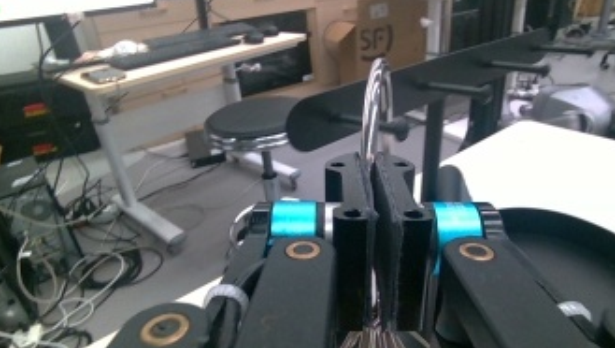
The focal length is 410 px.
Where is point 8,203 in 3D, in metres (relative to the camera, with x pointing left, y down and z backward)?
(0.918, 0.090, -1.285)

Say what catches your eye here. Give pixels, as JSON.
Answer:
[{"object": "metal key ring", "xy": [374, 92]}]

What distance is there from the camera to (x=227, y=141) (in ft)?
3.437

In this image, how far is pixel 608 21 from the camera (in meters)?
3.715

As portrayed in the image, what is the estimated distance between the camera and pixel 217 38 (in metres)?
1.518

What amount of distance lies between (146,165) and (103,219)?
53.9 centimetres

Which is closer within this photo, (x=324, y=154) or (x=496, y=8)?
(x=496, y=8)

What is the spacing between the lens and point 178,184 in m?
1.984

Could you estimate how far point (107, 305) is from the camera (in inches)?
50.80

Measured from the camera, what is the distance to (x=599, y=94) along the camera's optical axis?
5.644 feet

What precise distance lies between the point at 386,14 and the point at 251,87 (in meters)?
0.961

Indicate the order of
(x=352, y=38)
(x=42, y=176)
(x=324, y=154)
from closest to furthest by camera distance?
1. (x=42, y=176)
2. (x=324, y=154)
3. (x=352, y=38)

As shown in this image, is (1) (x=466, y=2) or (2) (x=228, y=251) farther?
(1) (x=466, y=2)

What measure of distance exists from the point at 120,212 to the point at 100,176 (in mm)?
405

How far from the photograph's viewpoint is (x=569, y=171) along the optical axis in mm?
487

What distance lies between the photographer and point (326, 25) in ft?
8.515

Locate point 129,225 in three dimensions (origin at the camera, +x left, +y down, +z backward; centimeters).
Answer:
(72.3, 21.1, -168.6)

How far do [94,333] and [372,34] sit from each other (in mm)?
2045
